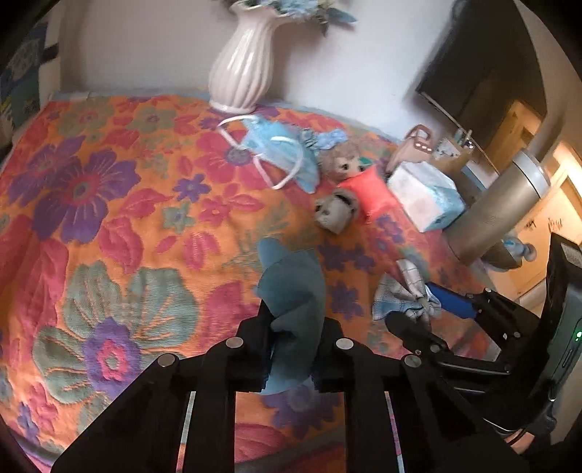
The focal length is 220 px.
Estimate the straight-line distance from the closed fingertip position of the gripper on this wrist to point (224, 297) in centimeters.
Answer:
3.9

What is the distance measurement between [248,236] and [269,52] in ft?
0.857

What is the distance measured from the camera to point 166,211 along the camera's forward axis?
151mm

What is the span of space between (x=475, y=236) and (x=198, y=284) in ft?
1.094

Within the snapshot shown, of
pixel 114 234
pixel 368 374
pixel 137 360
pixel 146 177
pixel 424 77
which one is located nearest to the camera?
pixel 368 374

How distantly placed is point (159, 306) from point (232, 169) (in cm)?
14.5

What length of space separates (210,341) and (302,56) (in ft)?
1.551

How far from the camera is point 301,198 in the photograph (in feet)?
0.698

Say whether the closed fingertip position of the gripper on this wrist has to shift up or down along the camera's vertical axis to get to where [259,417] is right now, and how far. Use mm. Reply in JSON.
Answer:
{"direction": "down", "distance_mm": 61}

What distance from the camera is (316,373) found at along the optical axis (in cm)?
7.1

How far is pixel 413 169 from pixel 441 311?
181mm

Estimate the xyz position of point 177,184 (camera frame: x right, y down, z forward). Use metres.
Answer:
(-0.094, -0.051, 0.170)

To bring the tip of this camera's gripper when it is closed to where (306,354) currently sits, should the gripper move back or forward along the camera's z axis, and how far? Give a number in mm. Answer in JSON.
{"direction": "back", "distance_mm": 51}

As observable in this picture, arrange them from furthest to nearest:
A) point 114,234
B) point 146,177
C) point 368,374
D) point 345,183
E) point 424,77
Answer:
point 424,77 > point 345,183 > point 146,177 > point 114,234 > point 368,374

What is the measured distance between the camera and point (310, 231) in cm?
19.0

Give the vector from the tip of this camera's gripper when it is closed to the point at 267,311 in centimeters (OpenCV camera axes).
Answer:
(-0.9, -0.4, -3.4)

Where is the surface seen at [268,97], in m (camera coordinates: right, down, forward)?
(-0.039, -0.287, 0.373)

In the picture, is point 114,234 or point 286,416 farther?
point 114,234

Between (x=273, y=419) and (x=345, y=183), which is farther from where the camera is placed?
(x=345, y=183)

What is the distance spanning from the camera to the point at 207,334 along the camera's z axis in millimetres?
115

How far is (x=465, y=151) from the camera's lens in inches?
16.48

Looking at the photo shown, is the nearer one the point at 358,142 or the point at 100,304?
the point at 100,304

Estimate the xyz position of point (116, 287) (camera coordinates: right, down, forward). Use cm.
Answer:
(-10.6, 2.7, 10.6)

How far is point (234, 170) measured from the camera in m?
0.203

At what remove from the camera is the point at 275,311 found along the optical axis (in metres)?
0.093

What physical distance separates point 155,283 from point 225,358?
0.080 m

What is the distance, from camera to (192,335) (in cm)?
11.1
